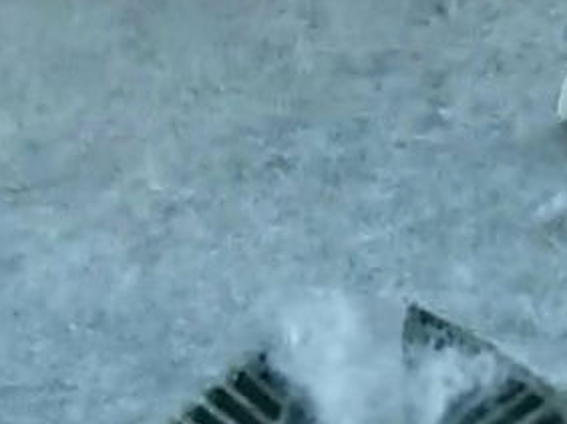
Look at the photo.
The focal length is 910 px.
Input: Please tell me the depth of pixel (216, 119) as seen from the camera. Give it in centimeters.
Output: The camera is 28.6 centimetres from pixel (216, 119).
Input: Please tell me the depth of pixel (290, 127) as seen from the camera. Give it in centimeters.
Output: Maybe 27.8 centimetres.
Input: Is pixel (67, 71) in front of pixel (523, 185), as seen from the camera?
Output: No
Input: How far does pixel (121, 322) lie from the point of view of this shot (centimeters)?
Output: Roughly 26.0 centimetres from the viewpoint.
Input: Along the viewing direction, how far away is pixel (411, 87) (centimeters)?
Output: Maybe 27.4 centimetres.
Input: Guess how far pixel (230, 181) is from the lens. Give it in centimeters.
Output: Depth: 27.3 centimetres.
